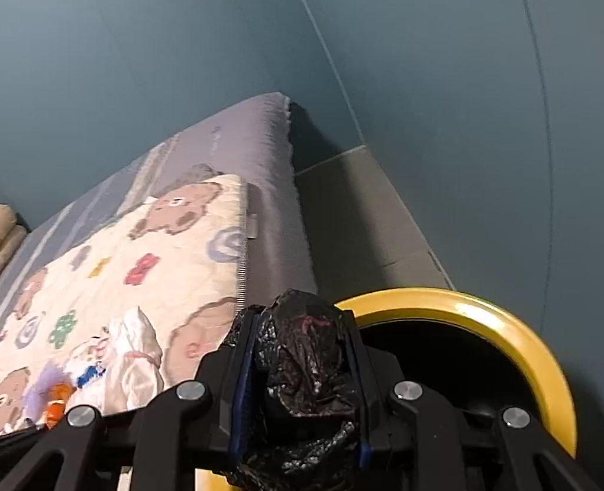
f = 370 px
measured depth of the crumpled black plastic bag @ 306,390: 0.091 meters
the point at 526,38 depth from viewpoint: 0.207 meters
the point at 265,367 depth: 0.098 meters
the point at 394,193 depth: 1.382 meters
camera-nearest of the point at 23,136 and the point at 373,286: The point at 373,286
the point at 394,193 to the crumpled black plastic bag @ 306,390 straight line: 1.363 meters
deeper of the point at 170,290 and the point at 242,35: The point at 242,35
